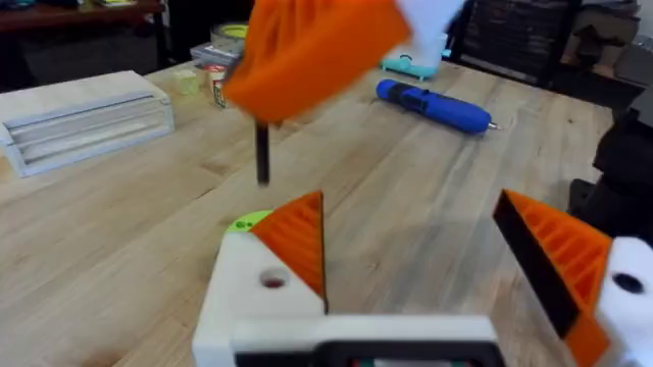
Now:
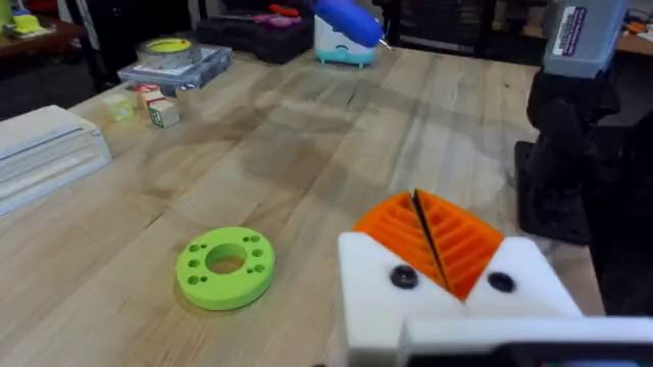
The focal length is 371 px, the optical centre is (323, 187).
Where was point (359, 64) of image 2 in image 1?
[420, 77]
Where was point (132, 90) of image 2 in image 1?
[200, 68]
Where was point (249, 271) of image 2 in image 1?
hidden
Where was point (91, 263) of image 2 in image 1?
[144, 221]
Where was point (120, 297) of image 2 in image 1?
[167, 257]
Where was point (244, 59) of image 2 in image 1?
hidden
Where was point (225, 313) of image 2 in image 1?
hidden
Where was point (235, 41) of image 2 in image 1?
hidden
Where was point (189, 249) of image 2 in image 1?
[236, 224]
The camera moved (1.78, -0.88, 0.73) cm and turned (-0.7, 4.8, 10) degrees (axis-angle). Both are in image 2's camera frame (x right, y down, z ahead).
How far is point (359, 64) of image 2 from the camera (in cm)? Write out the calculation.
Same point in image 1: (420, 77)
Lens distortion: small
Corrected for the turn = (420, 77) rotated by (0.7, -4.8, -10) degrees = (367, 62)
Shift in x = 367 - 359 = 8 px, too small to triangulate
Estimated depth: about 79.9 cm
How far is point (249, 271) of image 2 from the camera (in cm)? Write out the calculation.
Same point in image 1: hidden, so can't triangulate
Estimated depth: about 33.7 cm
